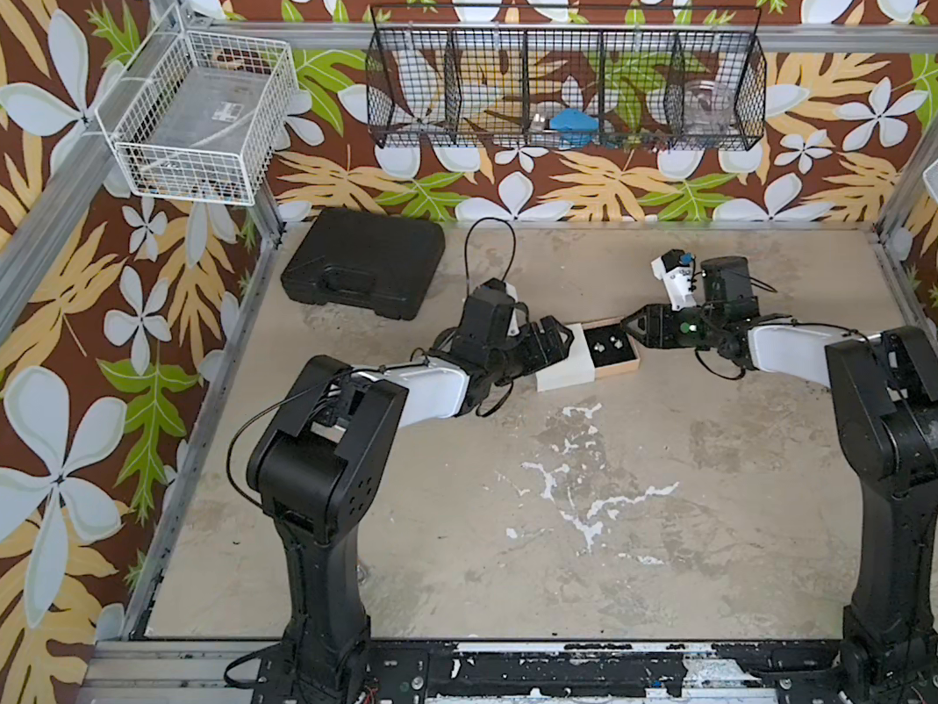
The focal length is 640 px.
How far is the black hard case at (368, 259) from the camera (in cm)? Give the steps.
True span ≈ 24.9 cm
Edge pixels: (298, 246), (439, 272)
Span in pixels = sqrt((439 - 298)^2 + (272 - 246)^2) = 143 px
Depth = focal length * true span / span in pixels = 640 * 24.9 / 143 = 111.4 cm
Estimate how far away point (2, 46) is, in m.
0.640
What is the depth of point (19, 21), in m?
0.663
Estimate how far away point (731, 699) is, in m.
0.751
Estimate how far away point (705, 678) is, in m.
0.765
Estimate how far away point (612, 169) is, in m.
1.171
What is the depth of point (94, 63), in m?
0.774
